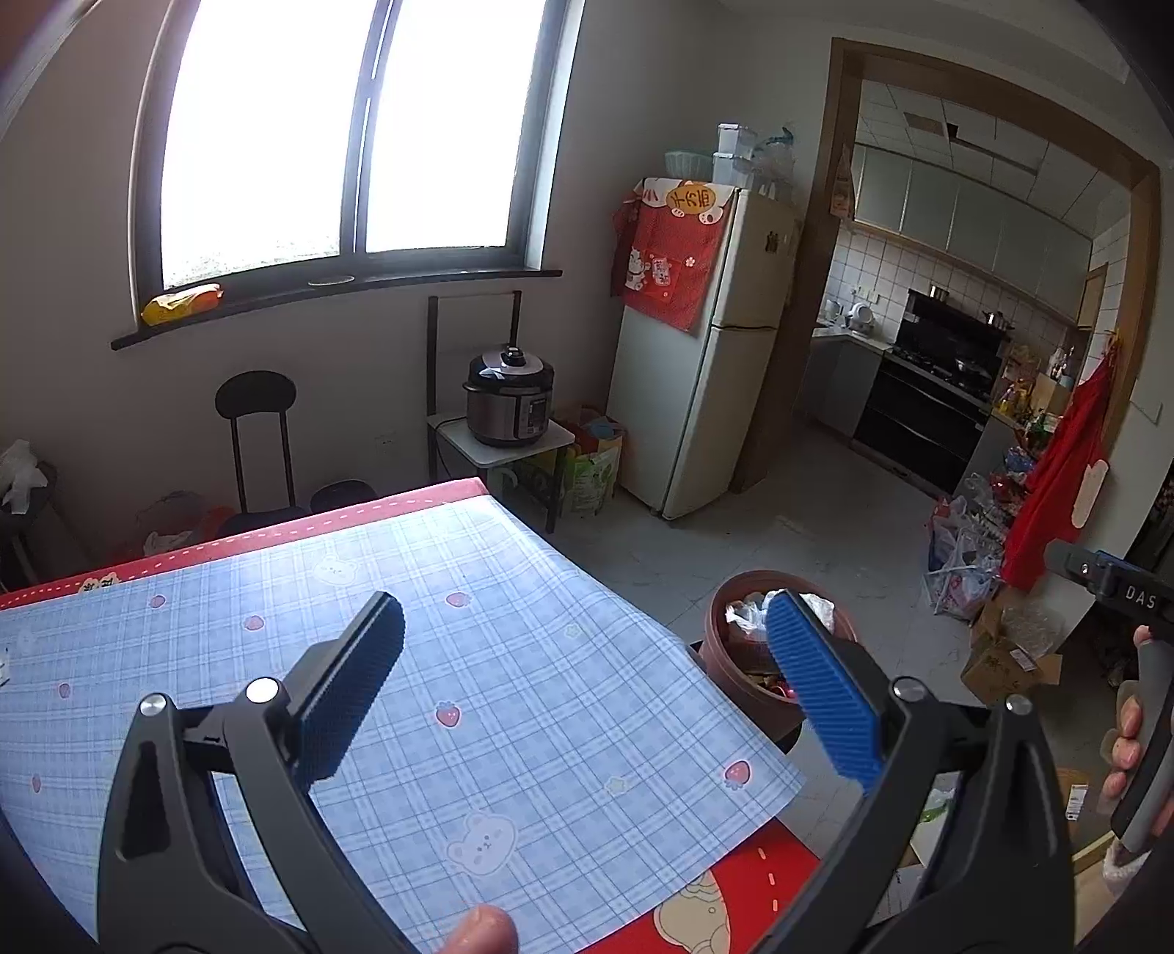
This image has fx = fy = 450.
For the pressure cooker, the width is 26 cm.
Seen from the camera, the fridge lies at a depth of 166 cm.
The depth of the pressure cooker is 129 cm.
